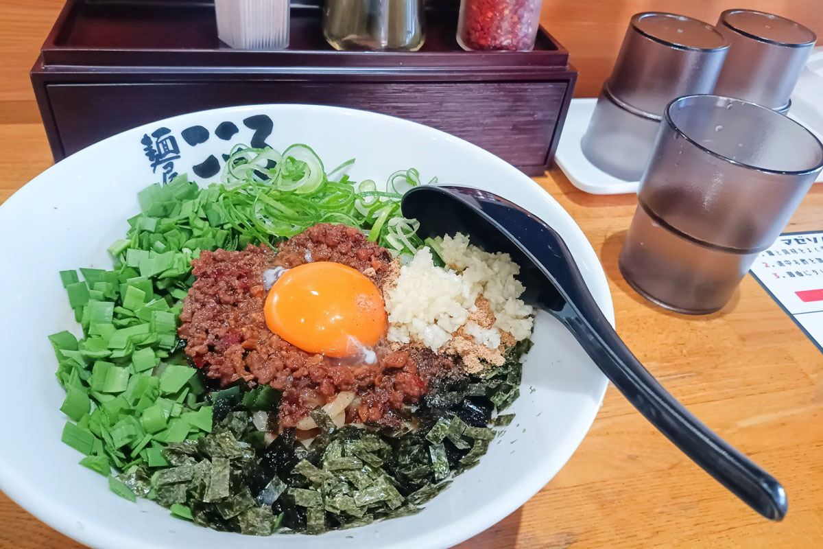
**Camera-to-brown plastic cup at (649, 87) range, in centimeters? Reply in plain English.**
That's 37.4cm.

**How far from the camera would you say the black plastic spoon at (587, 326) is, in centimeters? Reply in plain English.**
23.9cm, roughly.

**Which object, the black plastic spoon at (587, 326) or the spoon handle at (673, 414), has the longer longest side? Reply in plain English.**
Larger one: the black plastic spoon.

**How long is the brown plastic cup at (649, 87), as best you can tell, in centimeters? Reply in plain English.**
Somewhere around 9.6cm.

